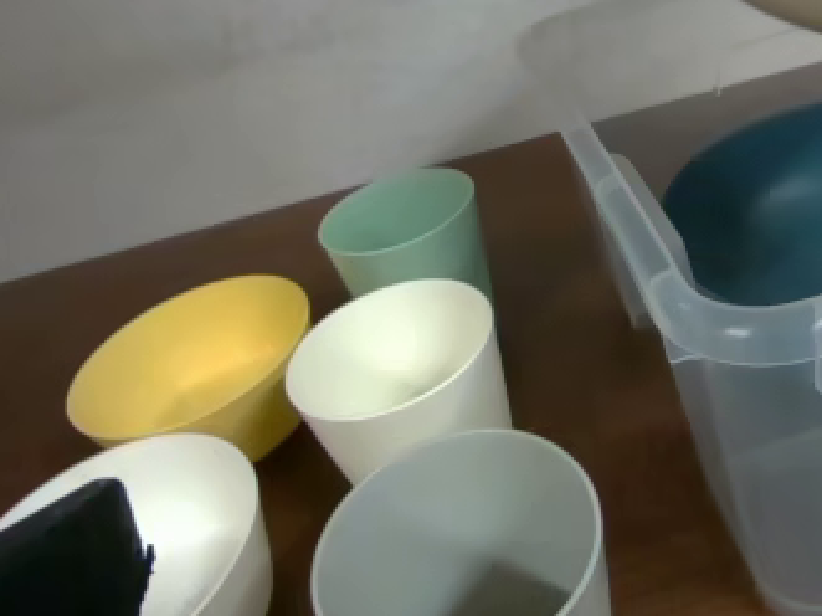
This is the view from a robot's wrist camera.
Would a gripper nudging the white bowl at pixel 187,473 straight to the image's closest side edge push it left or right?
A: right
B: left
B: left
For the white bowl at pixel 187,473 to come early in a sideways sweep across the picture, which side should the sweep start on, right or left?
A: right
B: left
B: left
